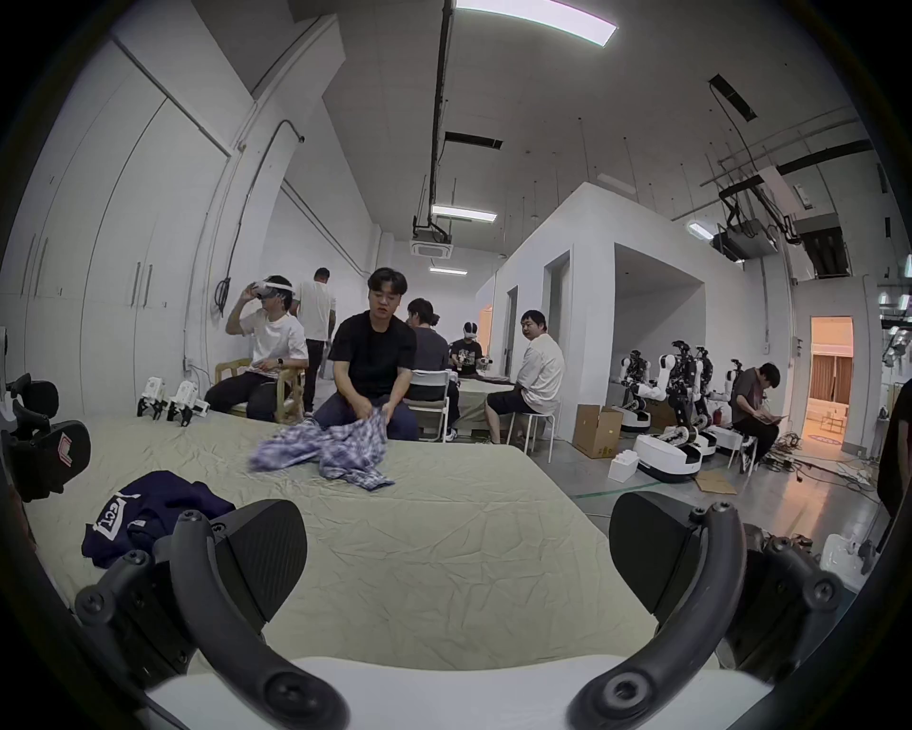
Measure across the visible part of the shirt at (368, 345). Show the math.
Real size ~ 40.1 cm
Edge pixels: (342, 322), (397, 371)
Size in pixels = sqrt((397 - 342)**2 + (371 - 322)**2) = 74 px
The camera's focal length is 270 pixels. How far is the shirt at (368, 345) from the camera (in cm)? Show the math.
Distance from the camera = focal length * real size / size in pixels = 270 * 40.1 / 74 = 146.3 cm
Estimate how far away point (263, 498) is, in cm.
50.9
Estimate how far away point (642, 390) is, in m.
2.069
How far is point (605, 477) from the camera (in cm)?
184.0
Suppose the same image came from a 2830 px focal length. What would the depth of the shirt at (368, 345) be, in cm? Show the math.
Distance from the camera = focal length * real size / size in pixels = 2830 * 40.1 / 74 = 1533.6 cm
